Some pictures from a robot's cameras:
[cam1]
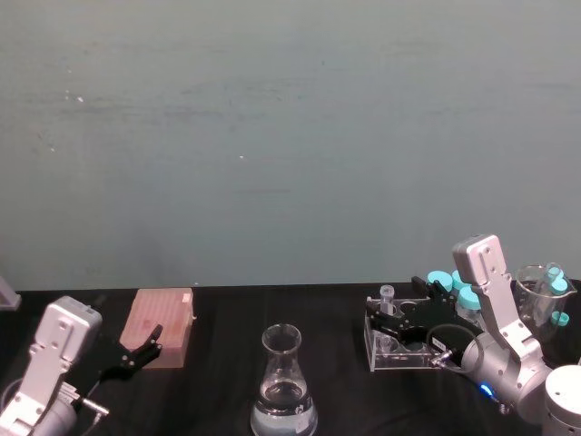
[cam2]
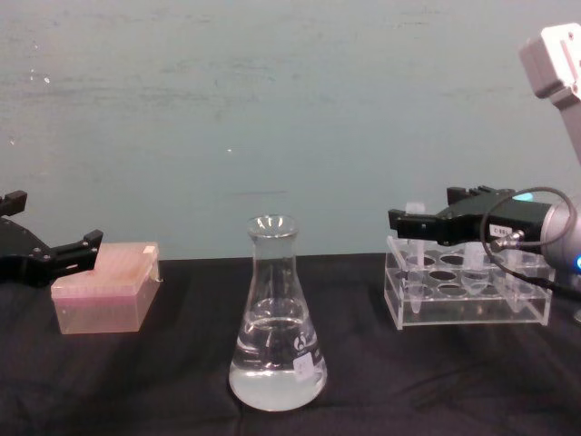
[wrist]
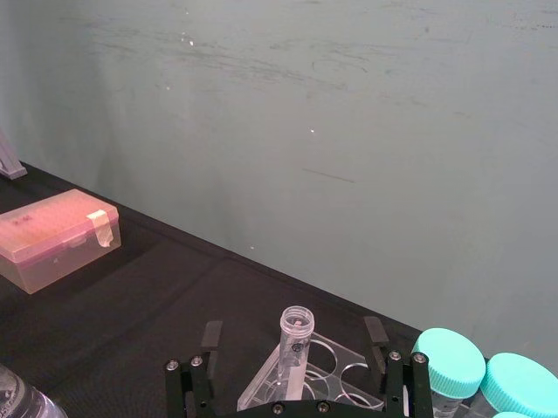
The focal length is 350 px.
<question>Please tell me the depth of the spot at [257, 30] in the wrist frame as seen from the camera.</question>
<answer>~674 millimeters</answer>
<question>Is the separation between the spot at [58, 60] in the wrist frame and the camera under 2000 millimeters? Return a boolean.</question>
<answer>true</answer>
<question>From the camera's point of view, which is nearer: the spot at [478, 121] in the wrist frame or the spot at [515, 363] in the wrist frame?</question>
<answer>the spot at [515, 363] in the wrist frame</answer>
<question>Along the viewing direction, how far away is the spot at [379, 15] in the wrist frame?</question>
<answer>~565 millimeters</answer>
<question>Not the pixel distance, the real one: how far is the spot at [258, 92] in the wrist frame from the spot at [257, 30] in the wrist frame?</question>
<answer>~119 millimeters</answer>
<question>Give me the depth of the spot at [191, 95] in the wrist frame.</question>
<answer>~813 millimeters</answer>
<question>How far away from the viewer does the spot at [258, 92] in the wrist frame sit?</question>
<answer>~728 millimeters</answer>
